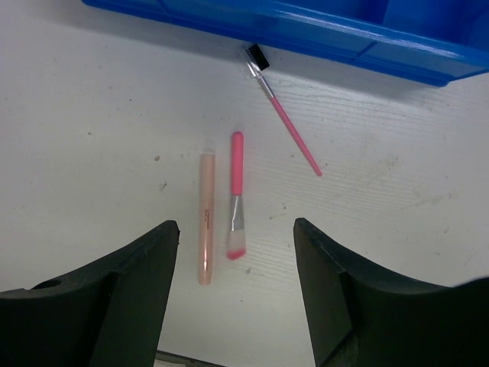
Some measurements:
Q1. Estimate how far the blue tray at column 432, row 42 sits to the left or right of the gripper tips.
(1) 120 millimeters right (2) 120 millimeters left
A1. (1)

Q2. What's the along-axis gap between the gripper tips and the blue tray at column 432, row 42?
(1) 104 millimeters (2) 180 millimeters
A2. (1)

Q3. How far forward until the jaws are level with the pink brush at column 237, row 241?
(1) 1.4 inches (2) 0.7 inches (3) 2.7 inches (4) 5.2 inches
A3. (3)

